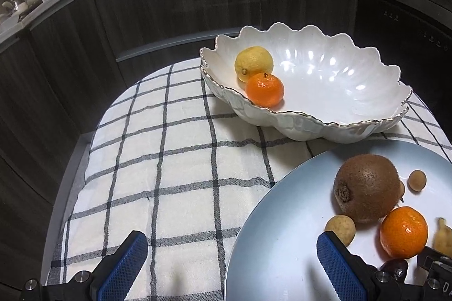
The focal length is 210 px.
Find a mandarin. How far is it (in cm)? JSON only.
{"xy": [265, 89], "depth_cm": 23.4}
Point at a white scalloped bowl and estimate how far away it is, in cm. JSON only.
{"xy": [331, 84], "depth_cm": 28.8}
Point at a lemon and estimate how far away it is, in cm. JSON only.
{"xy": [253, 61], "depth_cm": 24.7}
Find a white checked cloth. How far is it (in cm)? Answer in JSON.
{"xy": [172, 163], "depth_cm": 22.6}
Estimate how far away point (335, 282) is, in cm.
8.2
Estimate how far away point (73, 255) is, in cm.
16.4
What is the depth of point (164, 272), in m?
0.155
